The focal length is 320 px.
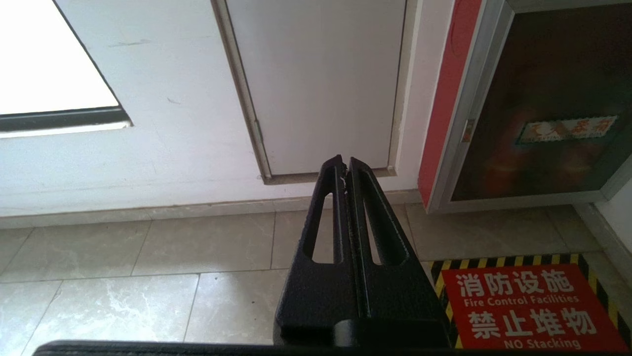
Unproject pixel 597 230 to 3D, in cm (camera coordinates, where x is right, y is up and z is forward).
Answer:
(113.4, -21.7, 130.0)

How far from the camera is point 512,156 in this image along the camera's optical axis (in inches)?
41.98

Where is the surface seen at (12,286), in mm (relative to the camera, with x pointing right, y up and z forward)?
(-1341, -476, 1389)

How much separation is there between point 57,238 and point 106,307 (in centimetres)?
52.7

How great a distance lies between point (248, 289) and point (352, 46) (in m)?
0.98

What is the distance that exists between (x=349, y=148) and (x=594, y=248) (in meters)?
1.06

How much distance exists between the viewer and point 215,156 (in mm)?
1288

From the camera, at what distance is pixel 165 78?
1035 millimetres

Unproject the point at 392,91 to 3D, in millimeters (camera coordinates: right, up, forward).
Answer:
(258, 301, 1126)

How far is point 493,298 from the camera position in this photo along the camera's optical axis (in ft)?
3.88

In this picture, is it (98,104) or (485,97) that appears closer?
(485,97)

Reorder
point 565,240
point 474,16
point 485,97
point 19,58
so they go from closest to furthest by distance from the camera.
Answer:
point 474,16 → point 485,97 → point 19,58 → point 565,240

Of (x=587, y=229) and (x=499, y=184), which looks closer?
(x=499, y=184)

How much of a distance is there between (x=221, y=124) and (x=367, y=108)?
21.02 inches

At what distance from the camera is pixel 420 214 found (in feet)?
4.76

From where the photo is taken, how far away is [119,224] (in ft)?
5.09

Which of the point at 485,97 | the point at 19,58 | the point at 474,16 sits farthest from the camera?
the point at 19,58

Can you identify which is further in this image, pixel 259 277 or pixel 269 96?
pixel 259 277

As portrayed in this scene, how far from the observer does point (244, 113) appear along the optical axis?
1143 mm

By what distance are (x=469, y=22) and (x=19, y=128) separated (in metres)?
1.58

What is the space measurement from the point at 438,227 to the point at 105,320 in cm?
141.2

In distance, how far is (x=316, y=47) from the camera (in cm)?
100.4

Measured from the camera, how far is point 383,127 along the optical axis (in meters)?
1.24
